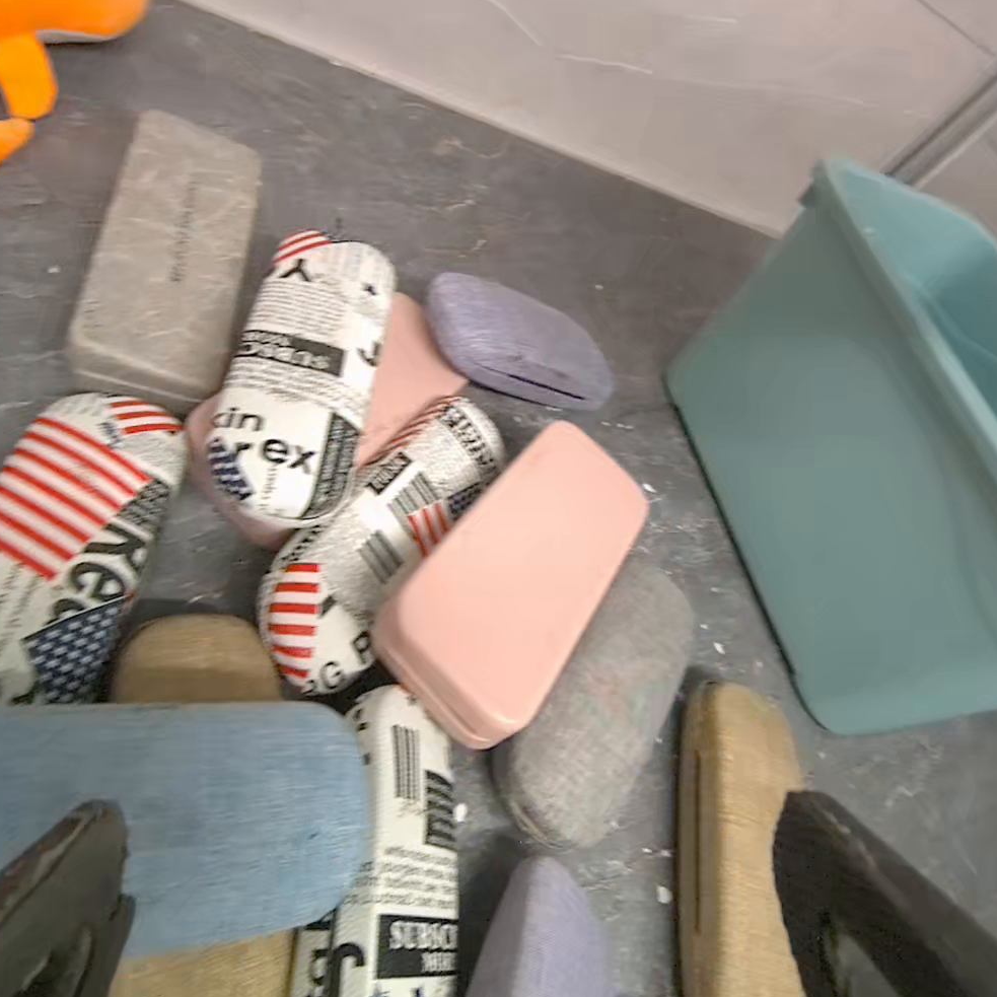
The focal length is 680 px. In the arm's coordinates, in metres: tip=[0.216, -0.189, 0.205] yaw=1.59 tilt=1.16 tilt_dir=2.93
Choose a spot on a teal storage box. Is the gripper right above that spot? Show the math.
Teal storage box: at (960, 578)
Where the gripper would land: (241, 926)
Error right in the picture ≈ 0.315 m
Error up in the picture ≈ 0.141 m
Picture right, in the arm's axes = (cos(yaw), sin(yaw)) = (cos(1.59), sin(1.59)) = (-0.019, 1.000)
Picture up, in the arm's axes = (-sin(yaw), cos(yaw)) = (-1.000, -0.019)
Move = error right × picture right + error up × picture up = 0.315 × (-0.019, 1.000) + 0.141 × (-1.000, -0.019) = (-0.147, 0.312) m
New position = tip + move = (0.216, -0.189) + (-0.147, 0.312) = (0.069, 0.123) m
Length of the move = √((-0.147)² + 0.312²) = 0.345 m
Lined up (within 0.02 m)? 0.345 ≥ 0.02, so no
